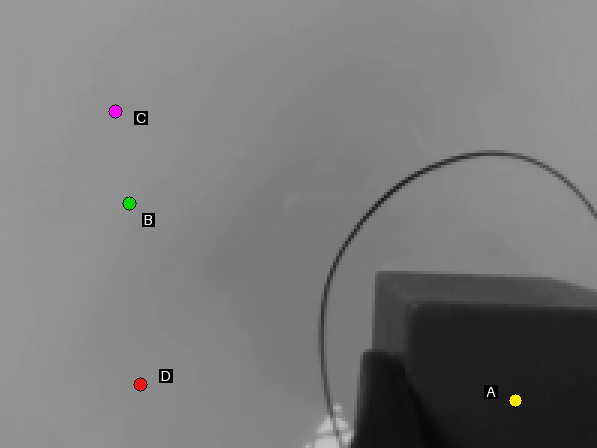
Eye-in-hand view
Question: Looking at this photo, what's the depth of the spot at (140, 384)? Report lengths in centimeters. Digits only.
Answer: 15.7

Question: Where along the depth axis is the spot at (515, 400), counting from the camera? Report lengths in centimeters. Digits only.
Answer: 10.3

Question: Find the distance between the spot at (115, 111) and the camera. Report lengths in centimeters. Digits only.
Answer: 15.6

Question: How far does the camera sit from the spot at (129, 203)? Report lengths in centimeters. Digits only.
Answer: 15.6

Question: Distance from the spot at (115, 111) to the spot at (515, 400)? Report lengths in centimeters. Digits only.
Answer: 12.1

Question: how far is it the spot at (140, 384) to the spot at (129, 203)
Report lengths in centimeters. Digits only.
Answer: 5.0

